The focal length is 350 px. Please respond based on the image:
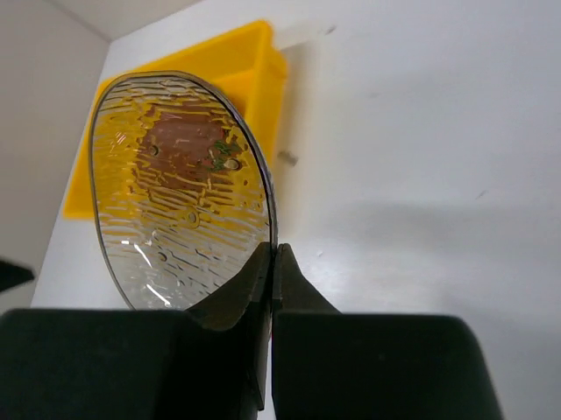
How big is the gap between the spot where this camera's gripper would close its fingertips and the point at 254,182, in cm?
3.3

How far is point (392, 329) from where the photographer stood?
32mm

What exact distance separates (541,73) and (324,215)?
0.220m

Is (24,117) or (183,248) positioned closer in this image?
(183,248)

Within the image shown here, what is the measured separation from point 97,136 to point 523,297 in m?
0.303

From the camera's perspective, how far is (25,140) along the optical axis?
25.32 inches

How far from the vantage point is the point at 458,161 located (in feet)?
0.969

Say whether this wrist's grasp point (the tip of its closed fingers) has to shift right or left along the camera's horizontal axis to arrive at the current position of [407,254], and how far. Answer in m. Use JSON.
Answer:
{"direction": "right", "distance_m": 0.109}

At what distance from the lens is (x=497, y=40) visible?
304mm

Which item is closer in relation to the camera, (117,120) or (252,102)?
(117,120)

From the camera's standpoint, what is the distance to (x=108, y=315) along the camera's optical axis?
34 millimetres

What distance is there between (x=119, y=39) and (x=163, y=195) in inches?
29.06

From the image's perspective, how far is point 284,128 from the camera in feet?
1.361

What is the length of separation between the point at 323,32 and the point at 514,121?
0.818 ft

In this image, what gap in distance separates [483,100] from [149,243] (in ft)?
0.960

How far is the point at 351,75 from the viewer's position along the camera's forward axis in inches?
15.00

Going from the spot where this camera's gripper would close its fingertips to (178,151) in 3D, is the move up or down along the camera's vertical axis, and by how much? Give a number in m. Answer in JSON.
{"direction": "up", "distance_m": 0.048}

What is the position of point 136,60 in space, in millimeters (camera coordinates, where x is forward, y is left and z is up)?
(678, 302, 292)

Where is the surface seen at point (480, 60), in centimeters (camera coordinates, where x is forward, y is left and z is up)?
(30.7, -17.4, 13.3)

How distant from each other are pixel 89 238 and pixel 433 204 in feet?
1.821

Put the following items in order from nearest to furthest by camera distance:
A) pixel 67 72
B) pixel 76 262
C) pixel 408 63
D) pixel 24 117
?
pixel 408 63
pixel 76 262
pixel 24 117
pixel 67 72

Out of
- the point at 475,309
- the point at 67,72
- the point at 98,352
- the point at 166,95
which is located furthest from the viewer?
the point at 67,72

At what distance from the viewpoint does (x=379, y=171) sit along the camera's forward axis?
1.093ft

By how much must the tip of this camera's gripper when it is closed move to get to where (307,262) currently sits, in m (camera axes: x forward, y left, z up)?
(0.200, -0.025, -0.037)

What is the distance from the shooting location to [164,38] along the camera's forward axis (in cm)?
64.1

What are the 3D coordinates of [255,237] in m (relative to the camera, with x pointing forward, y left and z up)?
(0.160, 0.015, -0.014)

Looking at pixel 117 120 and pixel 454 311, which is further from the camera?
pixel 454 311
